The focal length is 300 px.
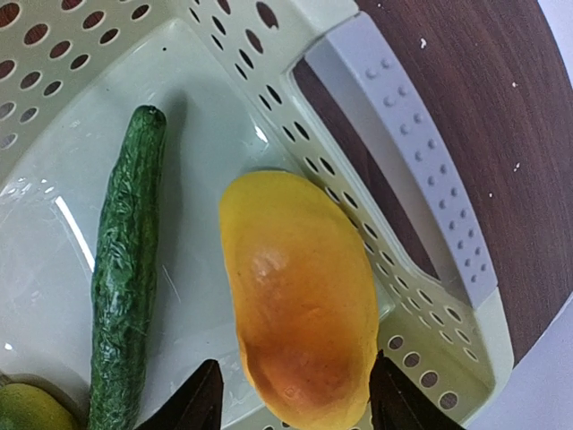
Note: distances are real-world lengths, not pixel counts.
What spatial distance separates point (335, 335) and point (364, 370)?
0.076 ft

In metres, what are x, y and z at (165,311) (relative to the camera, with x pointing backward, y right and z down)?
(-0.135, -0.062, 0.048)

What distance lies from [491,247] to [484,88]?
10.9 centimetres

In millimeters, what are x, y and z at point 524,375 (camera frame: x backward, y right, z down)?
(-247, 274, 191)

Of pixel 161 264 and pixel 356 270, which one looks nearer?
pixel 356 270

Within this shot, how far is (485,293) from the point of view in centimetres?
7.3

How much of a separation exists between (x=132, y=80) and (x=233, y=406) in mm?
181

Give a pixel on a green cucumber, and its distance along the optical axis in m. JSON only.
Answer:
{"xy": [125, 278], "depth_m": 0.101}

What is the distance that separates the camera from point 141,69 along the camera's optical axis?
0.362 ft

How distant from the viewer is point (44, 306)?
0.12 metres

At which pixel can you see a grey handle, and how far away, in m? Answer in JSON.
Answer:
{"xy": [403, 152], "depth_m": 0.058}

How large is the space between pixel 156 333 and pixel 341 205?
4.36 inches

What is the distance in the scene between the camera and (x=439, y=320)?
11.1 centimetres

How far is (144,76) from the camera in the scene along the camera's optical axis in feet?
0.37

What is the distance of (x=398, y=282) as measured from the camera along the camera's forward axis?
4.89 inches

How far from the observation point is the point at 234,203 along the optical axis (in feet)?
0.35

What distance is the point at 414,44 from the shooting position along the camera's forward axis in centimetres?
13.8

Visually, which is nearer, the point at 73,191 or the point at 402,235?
the point at 402,235
